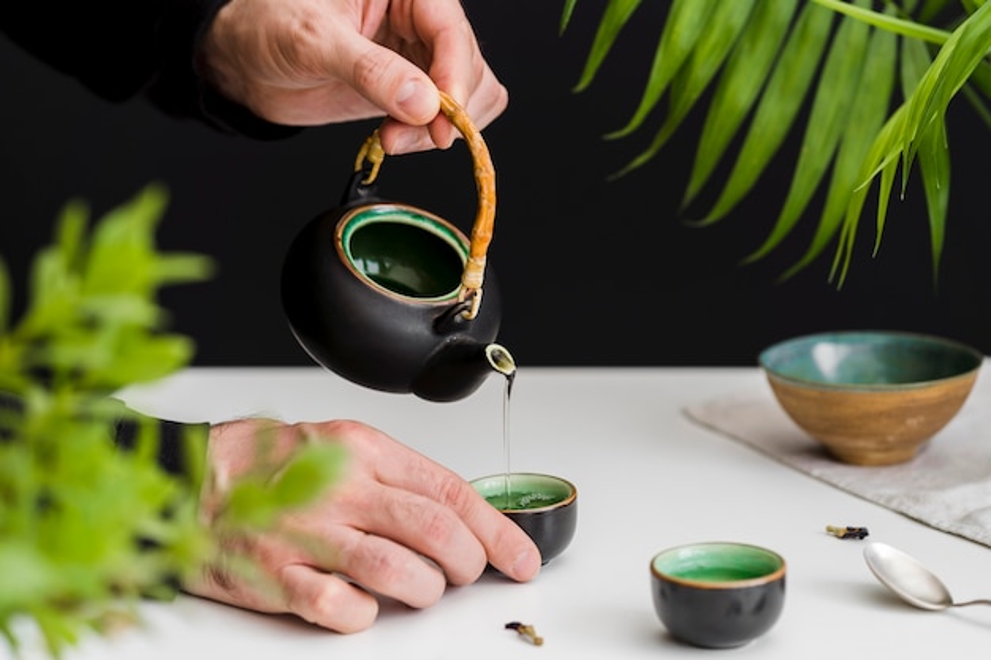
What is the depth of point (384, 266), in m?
1.33
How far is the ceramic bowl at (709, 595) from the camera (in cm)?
119.5
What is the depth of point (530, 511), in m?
1.33
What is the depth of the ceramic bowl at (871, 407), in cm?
145.0
